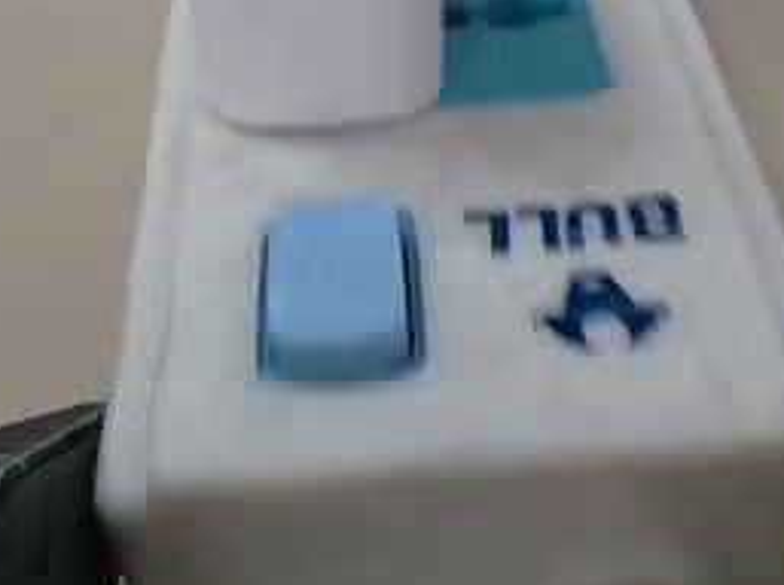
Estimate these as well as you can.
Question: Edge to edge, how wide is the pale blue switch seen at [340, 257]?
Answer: 12 mm

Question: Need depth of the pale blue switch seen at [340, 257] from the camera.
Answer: 94 mm

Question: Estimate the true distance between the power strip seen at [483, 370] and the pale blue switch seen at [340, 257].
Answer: 15 mm

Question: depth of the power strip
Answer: 89 mm

